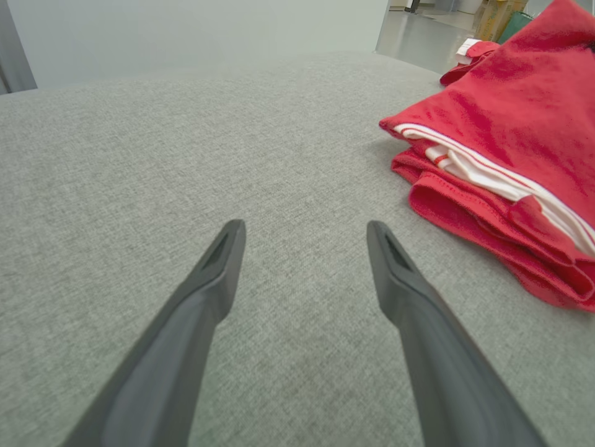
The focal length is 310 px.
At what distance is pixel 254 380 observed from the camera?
106 millimetres

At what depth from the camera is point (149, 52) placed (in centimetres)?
55.3

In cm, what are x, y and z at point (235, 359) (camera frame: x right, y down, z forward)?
(-2.2, 4.9, 11.0)

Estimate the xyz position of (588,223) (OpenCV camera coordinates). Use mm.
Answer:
(169, 0, 167)

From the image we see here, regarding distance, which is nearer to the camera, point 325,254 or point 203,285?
point 203,285

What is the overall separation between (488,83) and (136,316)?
0.271m

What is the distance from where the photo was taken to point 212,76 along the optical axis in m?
0.303

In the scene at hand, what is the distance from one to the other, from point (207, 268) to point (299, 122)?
0.195 m

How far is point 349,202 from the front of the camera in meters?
0.184

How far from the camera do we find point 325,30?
32.98 inches

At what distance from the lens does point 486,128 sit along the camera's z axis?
0.197 metres

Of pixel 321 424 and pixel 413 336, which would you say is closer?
pixel 413 336

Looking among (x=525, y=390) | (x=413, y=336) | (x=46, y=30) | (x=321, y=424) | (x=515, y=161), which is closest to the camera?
(x=413, y=336)

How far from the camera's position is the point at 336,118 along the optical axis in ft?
0.893

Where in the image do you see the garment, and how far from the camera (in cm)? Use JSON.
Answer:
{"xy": [525, 162], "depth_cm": 18.5}

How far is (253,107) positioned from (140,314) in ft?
0.657

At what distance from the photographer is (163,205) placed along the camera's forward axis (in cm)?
15.3
